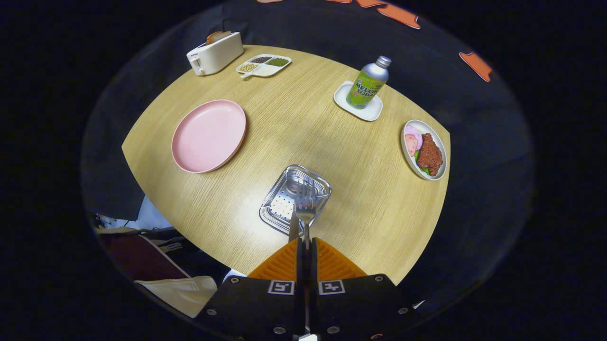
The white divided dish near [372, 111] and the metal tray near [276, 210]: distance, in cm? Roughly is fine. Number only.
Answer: 37
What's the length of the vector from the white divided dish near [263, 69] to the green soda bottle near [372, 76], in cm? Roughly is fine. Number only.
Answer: 32
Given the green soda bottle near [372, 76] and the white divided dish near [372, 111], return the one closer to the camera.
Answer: green soda bottle
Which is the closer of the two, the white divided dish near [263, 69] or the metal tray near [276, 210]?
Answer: metal tray
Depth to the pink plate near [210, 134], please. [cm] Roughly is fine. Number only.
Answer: 30
